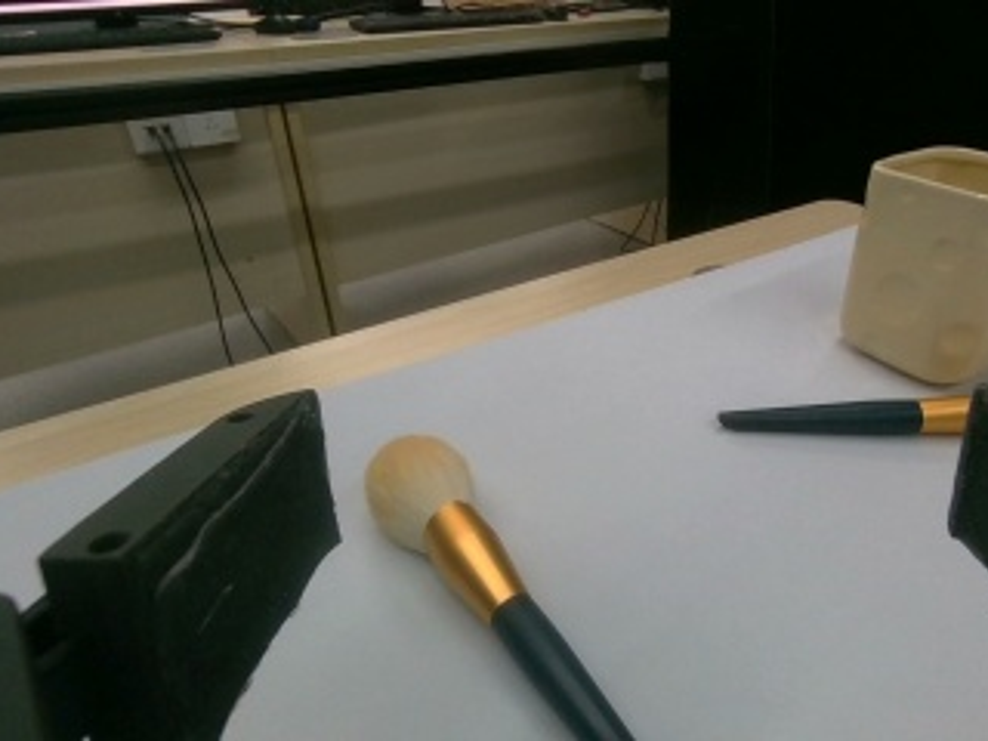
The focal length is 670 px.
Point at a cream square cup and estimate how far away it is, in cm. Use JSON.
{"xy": [967, 208], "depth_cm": 31.8}
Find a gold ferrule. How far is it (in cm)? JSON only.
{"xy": [461, 544], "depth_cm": 24.3}
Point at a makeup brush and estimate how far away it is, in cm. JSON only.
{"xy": [418, 473], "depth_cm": 26.2}
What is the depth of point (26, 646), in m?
0.053
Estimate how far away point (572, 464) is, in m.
0.319
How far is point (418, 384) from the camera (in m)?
0.378
